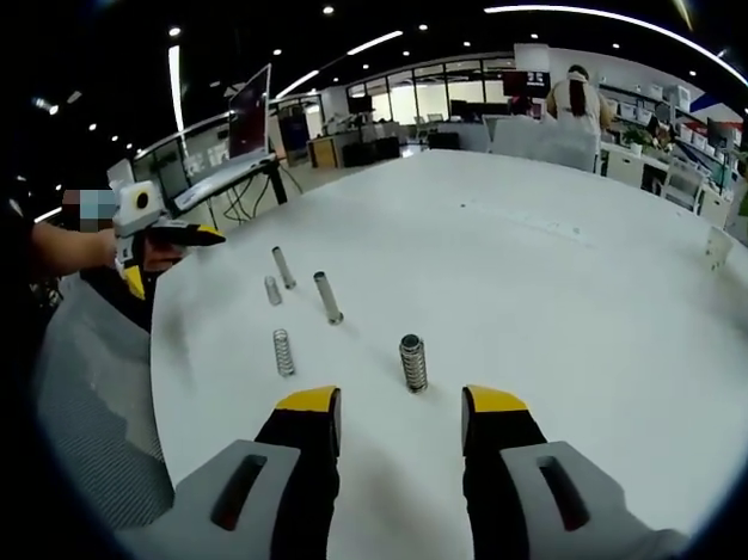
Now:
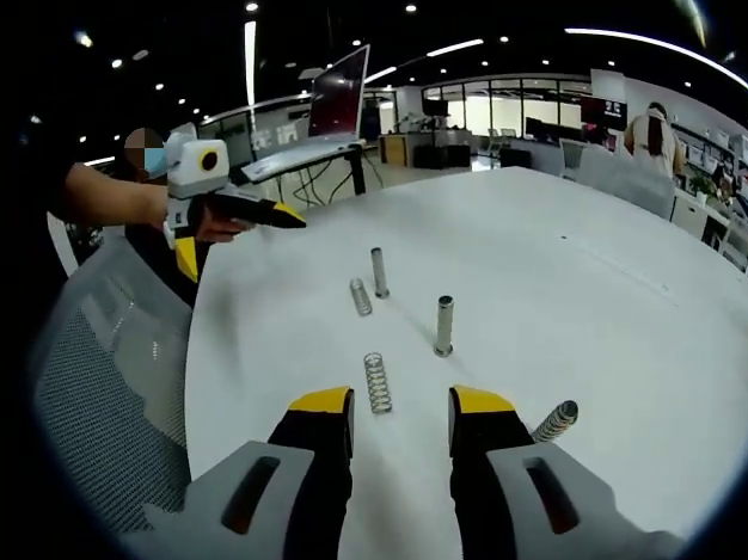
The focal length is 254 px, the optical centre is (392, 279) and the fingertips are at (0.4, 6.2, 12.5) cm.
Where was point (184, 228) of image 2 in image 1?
[131, 260]
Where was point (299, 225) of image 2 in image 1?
[219, 240]
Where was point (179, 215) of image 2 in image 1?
[126, 250]
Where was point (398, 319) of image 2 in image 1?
[304, 304]
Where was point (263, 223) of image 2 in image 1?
[192, 245]
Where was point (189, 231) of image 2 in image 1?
[134, 261]
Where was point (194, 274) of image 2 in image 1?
[141, 293]
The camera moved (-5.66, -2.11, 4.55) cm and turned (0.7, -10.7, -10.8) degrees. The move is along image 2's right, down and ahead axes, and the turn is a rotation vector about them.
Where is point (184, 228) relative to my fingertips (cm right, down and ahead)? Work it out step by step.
Same point in image 1: (131, 260)
Lens distortion: too large to triangulate
Estimated depth ~ 17.8 cm
Right of the camera ~ -19.8 cm
Down from the camera ~ -4.9 cm
Offset = (right, down, depth) - fingertips = (-19.8, -4.9, 17.8) - (0.4, 6.2, 12.5) = (-20.2, -11.1, 5.3) cm
If I closed now, would that point be between the fingertips? no
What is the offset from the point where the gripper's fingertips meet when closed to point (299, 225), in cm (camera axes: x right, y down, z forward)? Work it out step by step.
Same point in image 1: (219, 240)
Lens distortion: too large to triangulate
Estimated depth ~ 28.6 cm
Right of the camera ~ -11.2 cm
Down from the camera ~ -6.6 cm
Offset = (right, down, depth) - fingertips = (-11.2, -6.6, 28.6) - (0.4, 6.2, 12.5) = (-11.6, -12.8, 16.1) cm
If I closed now, would that point be between the fingertips? no
